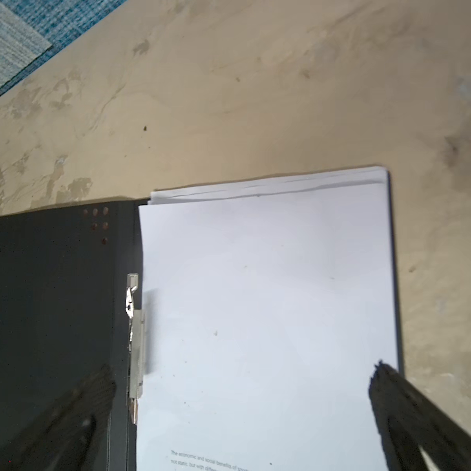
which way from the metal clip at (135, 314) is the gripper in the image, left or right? right
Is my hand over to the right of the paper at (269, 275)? no
